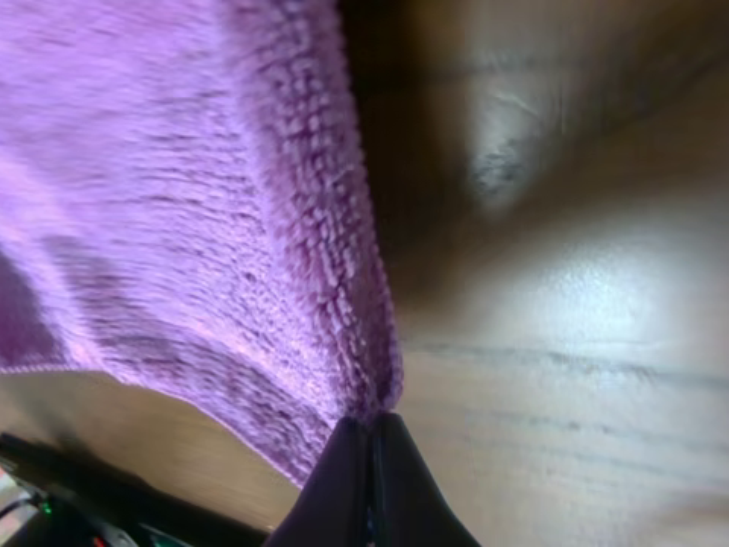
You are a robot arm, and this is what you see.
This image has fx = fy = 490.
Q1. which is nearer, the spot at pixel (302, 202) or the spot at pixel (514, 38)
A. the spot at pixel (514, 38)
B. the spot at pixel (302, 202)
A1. A

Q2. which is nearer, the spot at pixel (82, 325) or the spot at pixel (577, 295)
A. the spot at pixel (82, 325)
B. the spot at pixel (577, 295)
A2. B

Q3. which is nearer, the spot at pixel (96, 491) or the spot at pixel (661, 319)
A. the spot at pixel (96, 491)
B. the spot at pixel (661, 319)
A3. B

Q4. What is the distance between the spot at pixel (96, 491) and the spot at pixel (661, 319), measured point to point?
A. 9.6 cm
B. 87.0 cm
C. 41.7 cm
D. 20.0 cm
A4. C

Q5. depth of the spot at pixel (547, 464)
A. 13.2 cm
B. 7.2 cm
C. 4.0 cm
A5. A

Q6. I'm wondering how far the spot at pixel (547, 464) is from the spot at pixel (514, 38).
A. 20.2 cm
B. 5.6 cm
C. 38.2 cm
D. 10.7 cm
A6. D

